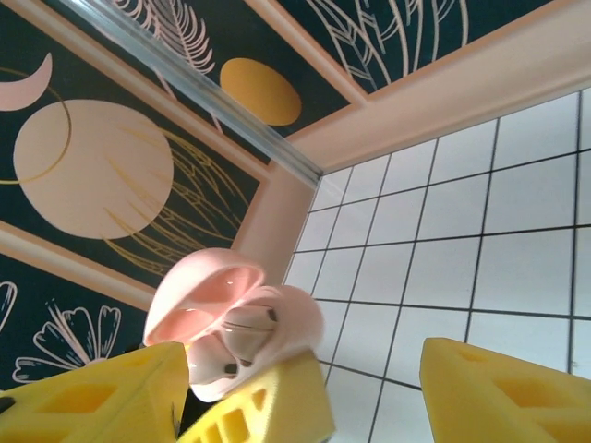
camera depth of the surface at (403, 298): 0.510 meters.
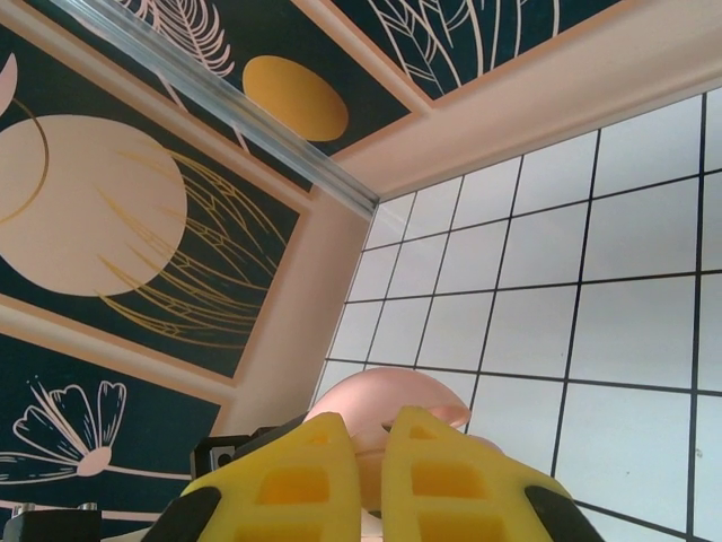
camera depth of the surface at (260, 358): 0.731 meters.
